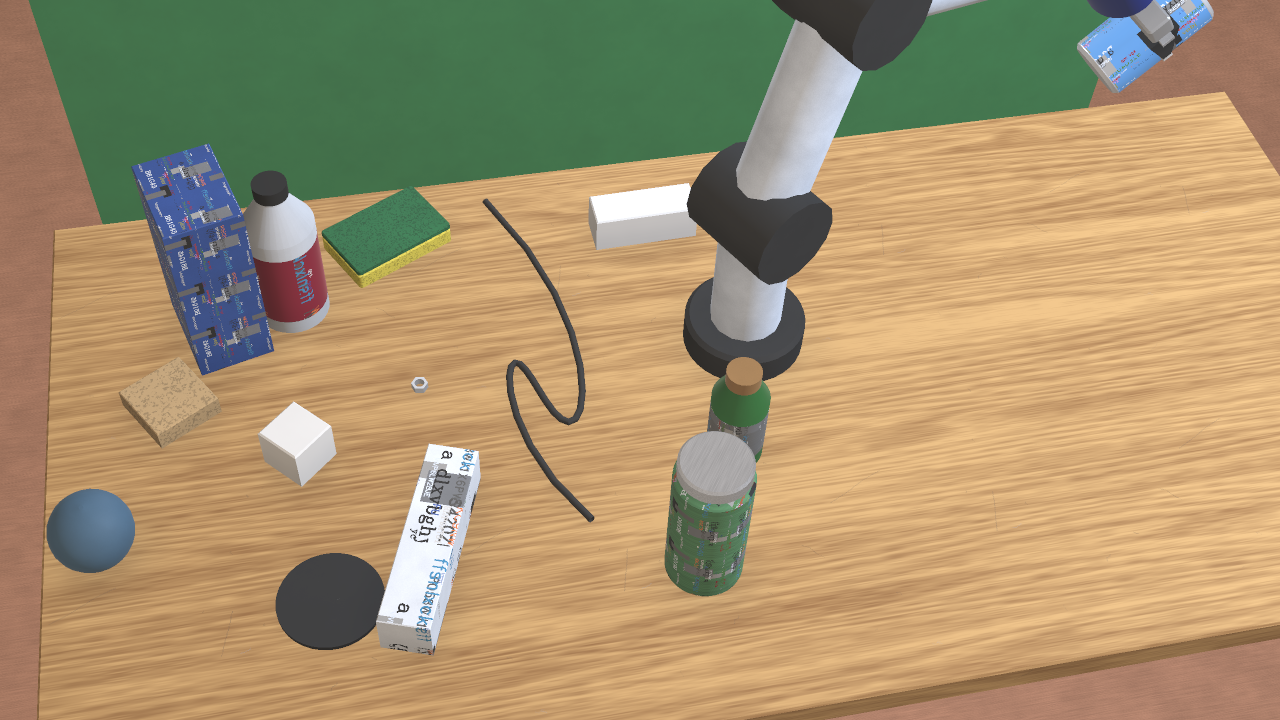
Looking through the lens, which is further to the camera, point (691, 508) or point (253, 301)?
point (253, 301)

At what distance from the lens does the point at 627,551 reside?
1.289 metres

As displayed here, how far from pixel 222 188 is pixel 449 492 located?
1.026ft

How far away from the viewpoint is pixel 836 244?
1.516 metres

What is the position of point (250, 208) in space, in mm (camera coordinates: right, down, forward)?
(-333, -129, 1336)

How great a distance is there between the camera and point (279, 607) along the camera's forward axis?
1240 mm

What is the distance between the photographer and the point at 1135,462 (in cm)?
136.5

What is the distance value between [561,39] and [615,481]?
0.632 m

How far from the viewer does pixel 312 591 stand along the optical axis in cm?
125.0

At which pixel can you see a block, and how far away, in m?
(640,216), 1.477 m

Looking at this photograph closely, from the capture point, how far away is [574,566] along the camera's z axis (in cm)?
127.8

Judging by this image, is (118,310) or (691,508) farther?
(118,310)

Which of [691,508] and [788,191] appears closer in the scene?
[691,508]

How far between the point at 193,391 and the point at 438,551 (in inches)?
11.16

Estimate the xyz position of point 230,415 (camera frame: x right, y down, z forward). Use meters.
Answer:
(-0.356, 0.048, 1.361)

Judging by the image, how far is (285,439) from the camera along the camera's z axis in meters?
1.295

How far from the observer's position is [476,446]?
1.350 m

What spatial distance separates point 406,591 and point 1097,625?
0.553 metres

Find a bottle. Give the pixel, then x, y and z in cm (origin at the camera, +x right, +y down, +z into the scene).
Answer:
[286, 255], at (-30.4, -9.0, 134.4)
